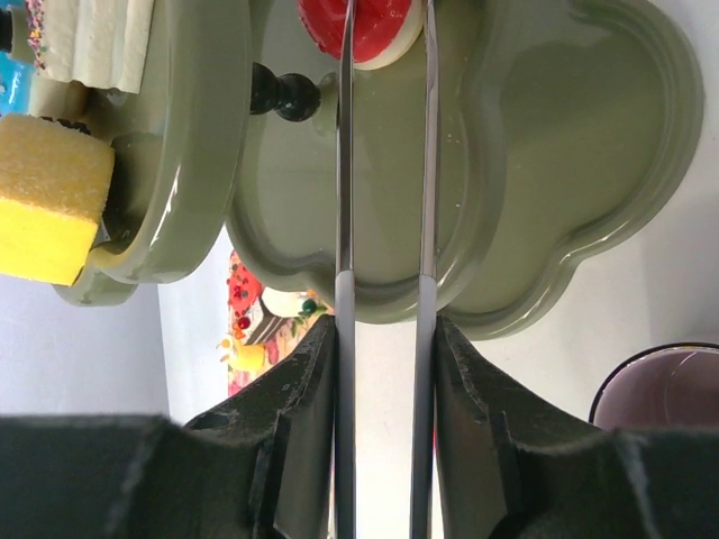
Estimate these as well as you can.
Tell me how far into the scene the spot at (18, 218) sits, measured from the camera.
159 millimeters.
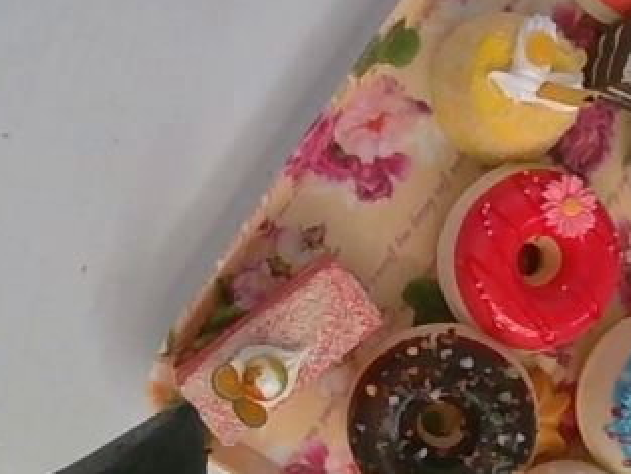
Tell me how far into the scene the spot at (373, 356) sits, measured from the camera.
299 millimeters.
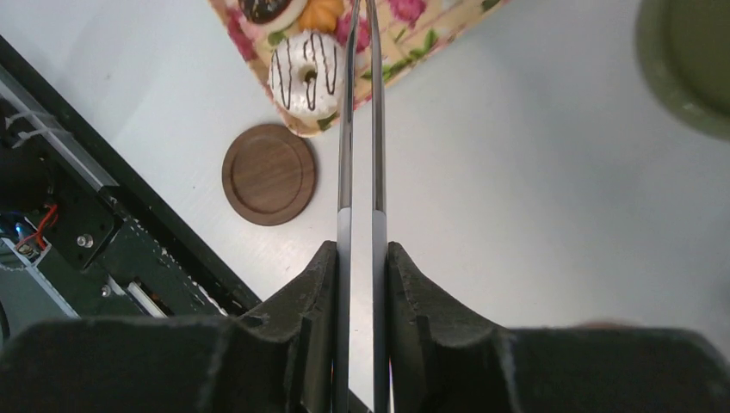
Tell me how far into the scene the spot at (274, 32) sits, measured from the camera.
325 millimeters.
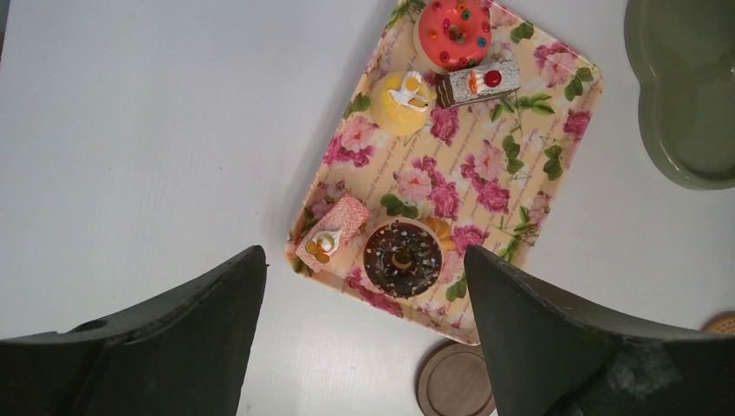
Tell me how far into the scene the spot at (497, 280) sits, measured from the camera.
113 millimeters.
